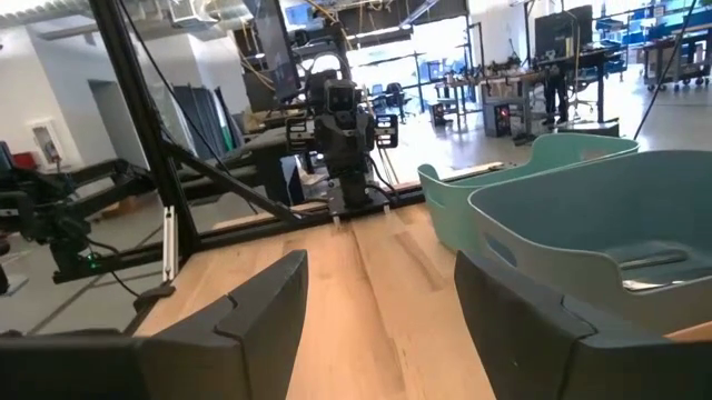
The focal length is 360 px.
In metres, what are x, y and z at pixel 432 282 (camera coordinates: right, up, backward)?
(0.104, -0.105, -0.470)

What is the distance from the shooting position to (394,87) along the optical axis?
5.125 meters

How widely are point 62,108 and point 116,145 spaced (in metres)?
0.852

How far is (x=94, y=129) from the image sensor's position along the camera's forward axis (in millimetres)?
5128

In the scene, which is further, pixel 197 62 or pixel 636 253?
pixel 197 62

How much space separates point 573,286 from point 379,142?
1.331ft

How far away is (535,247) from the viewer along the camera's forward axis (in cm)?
28.2

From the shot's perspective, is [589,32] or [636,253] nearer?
[636,253]

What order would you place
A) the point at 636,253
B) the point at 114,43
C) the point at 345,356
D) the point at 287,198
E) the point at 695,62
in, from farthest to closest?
the point at 695,62 → the point at 287,198 → the point at 114,43 → the point at 636,253 → the point at 345,356

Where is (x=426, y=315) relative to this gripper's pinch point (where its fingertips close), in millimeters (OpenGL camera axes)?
(74, -110, -302)

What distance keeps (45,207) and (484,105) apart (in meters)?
5.454

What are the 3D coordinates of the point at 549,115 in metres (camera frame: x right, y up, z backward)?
(2.522, 1.117, -4.599)

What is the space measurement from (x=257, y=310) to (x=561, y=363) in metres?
0.055

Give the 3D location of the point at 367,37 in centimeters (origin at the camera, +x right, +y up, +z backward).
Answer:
(21.3, 230.2, -502.1)

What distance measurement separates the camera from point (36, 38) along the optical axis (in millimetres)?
4562

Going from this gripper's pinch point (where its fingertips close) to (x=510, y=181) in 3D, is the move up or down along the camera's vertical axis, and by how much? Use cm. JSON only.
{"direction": "up", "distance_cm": 4.2}

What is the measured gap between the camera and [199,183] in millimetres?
876

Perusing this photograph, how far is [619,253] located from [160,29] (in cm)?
605.1

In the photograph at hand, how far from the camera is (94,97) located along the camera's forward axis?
517.0 cm

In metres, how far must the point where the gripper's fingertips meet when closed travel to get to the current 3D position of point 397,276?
0.409

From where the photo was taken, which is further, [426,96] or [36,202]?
[426,96]

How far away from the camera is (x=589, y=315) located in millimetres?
67

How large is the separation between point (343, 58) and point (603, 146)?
1151 mm

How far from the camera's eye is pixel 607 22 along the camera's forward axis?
14.494 ft

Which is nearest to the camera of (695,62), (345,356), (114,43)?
(345,356)

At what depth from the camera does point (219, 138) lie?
549.4 centimetres

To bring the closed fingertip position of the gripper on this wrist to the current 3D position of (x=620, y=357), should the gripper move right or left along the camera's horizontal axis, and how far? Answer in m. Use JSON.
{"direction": "right", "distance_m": 0.027}
